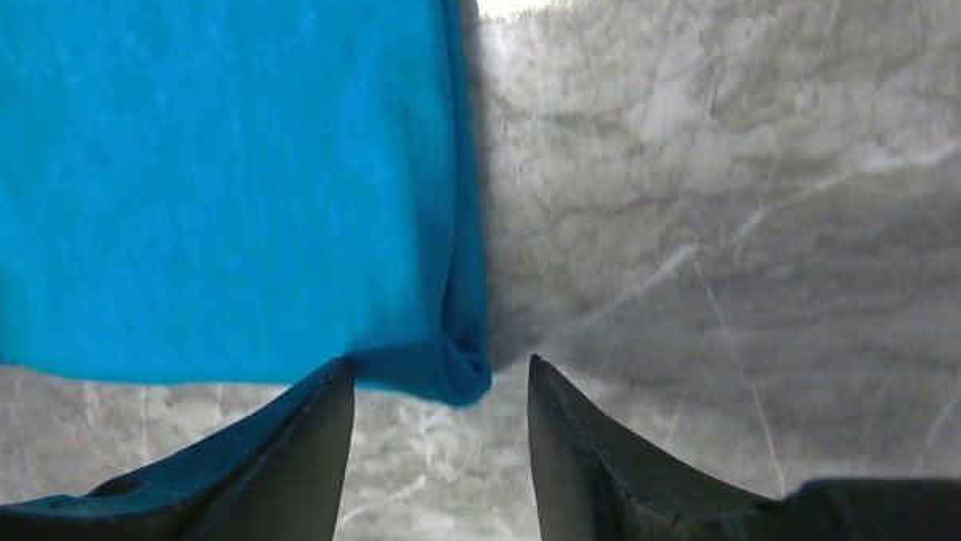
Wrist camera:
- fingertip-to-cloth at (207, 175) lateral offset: 5.9cm to the left
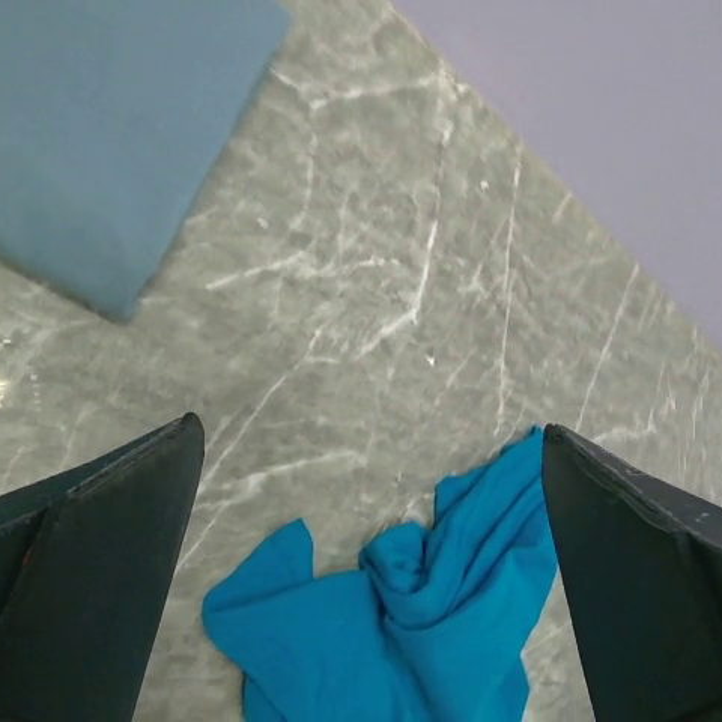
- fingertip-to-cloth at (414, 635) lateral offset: 1.9cm to the right
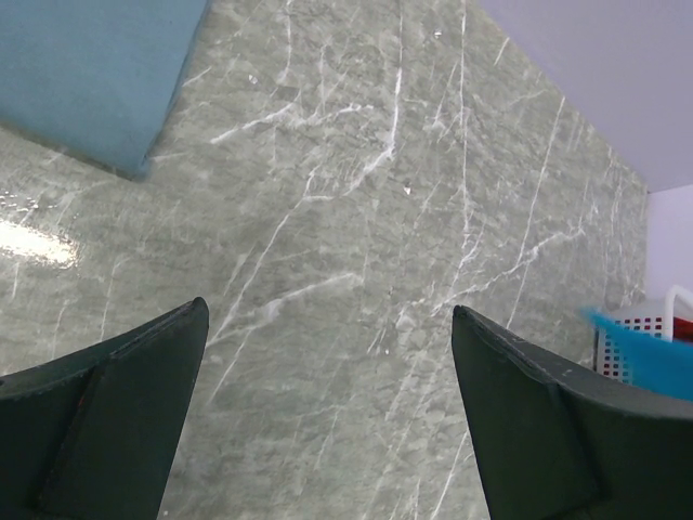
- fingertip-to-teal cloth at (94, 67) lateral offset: 13.6cm to the left
